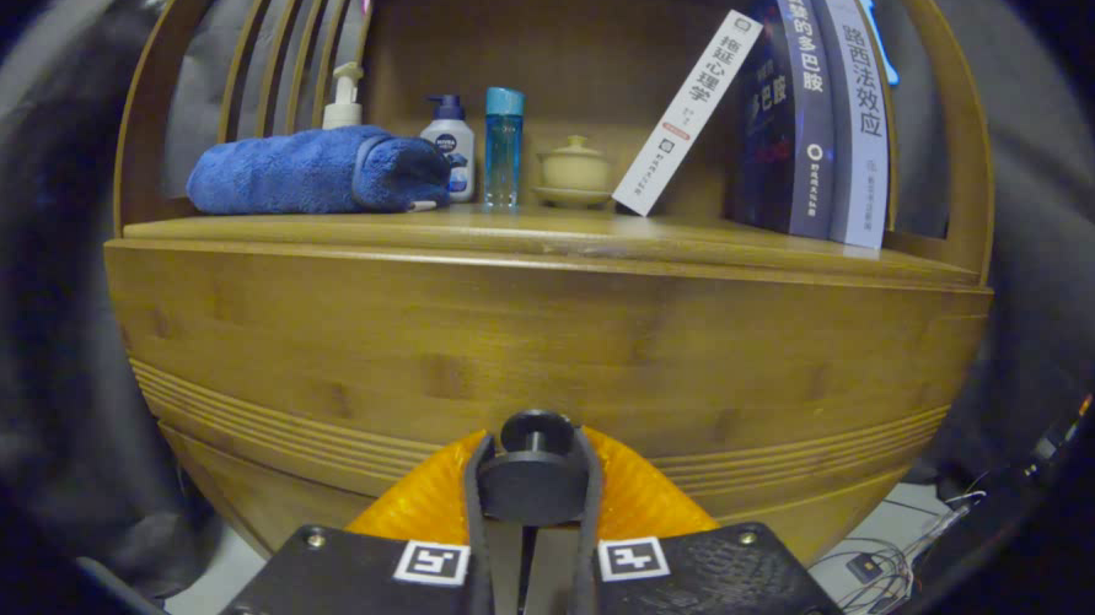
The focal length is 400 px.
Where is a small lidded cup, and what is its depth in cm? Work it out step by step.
Position in the image: (575, 170)
Opposite edges: (540, 171), (607, 171)
Apparent span = 607 - 540 = 67 px
True span ≈ 6.4 cm
Distance = focal length * true span / apparent span = 400 * 6.4 / 67 = 38.2 cm
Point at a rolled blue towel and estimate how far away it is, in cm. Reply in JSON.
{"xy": [317, 172], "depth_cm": 19.1}
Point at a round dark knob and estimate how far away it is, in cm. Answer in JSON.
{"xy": [532, 468], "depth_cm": 11.4}
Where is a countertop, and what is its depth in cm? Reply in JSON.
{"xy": [529, 232], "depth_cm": 14.8}
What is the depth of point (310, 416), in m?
0.16
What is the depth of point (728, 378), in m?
0.15
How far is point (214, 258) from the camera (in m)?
0.14
